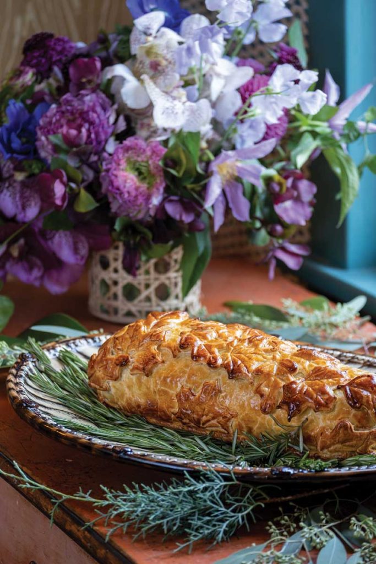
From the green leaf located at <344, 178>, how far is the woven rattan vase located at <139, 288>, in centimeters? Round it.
roughly 27 cm

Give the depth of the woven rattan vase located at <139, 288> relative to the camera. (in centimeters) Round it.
roughly 139 cm

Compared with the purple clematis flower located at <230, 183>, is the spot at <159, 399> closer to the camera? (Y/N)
Y

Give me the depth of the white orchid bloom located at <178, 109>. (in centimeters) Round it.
roughly 126 cm

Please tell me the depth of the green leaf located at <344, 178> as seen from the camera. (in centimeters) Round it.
roughly 142 cm

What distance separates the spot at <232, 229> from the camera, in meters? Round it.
roughly 1.77 m

